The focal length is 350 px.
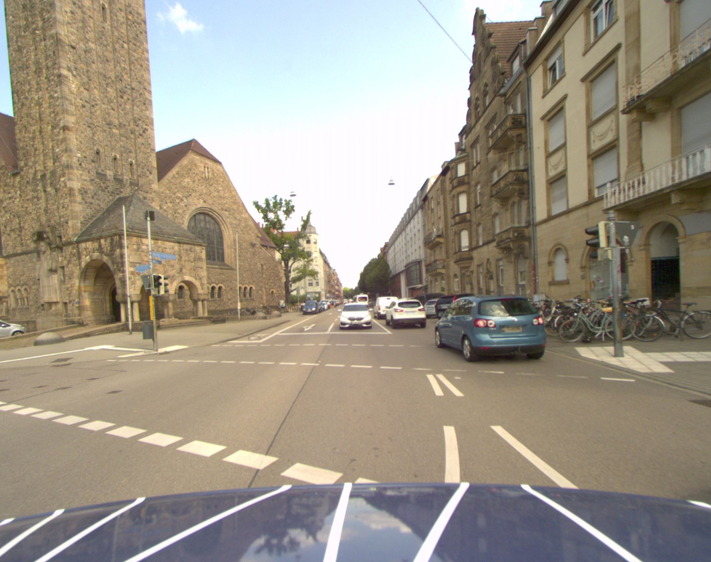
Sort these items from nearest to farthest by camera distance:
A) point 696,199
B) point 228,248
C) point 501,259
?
point 696,199, point 501,259, point 228,248

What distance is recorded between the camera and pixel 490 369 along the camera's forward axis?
776cm

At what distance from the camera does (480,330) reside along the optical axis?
738 cm

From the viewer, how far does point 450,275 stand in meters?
40.7

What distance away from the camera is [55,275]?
25897 millimetres

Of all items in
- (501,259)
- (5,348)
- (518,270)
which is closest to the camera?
(5,348)

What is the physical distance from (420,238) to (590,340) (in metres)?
50.0

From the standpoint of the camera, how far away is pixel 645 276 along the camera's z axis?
46.0 ft

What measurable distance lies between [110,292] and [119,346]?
1376 cm

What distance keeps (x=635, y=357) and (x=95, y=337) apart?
84.1 ft

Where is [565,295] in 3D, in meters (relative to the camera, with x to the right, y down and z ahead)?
(11.50, 0.86, 19.17)

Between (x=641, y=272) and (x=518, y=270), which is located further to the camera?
(x=518, y=270)

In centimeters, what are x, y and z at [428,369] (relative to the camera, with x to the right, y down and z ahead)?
(175, 213, 815)

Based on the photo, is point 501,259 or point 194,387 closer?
point 194,387

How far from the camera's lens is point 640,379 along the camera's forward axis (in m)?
6.50

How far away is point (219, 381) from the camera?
7.74m

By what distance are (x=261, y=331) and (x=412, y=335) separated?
34.0ft

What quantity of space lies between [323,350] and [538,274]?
16.3m

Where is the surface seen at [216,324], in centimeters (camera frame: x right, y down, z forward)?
(-1116, 352, 2716)

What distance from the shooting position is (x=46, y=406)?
20.5ft

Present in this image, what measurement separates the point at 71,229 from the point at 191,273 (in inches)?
337

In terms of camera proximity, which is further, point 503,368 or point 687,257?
point 687,257

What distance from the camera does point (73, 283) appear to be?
82.4 feet
